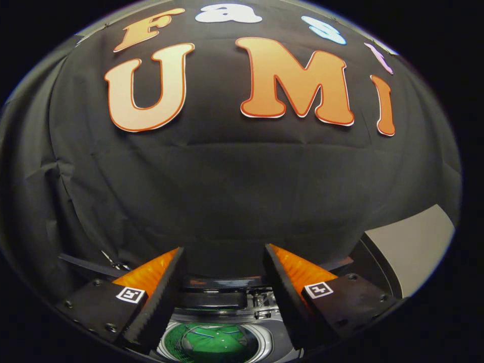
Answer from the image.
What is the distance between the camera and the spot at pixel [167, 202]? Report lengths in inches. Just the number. 21.5
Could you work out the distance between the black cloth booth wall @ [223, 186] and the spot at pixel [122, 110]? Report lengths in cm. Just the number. 45.1
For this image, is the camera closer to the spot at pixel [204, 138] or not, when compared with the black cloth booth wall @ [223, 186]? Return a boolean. True
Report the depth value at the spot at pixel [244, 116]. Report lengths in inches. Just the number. 16.8
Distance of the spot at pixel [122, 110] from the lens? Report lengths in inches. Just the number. 15.0
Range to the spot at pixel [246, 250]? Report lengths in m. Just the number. 0.649
